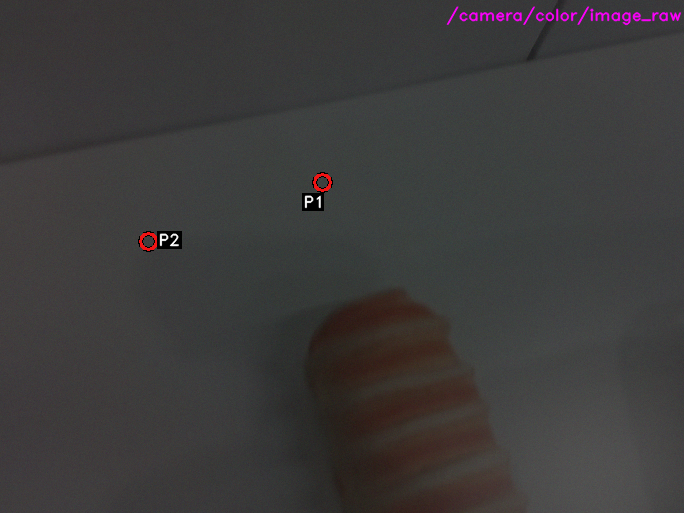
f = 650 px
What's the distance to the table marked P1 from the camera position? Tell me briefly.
Close to 32.0 centimetres.
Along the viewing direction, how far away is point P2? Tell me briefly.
Looks like 29.9 centimetres.
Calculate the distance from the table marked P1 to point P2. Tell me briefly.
About 8.7 centimetres apart.
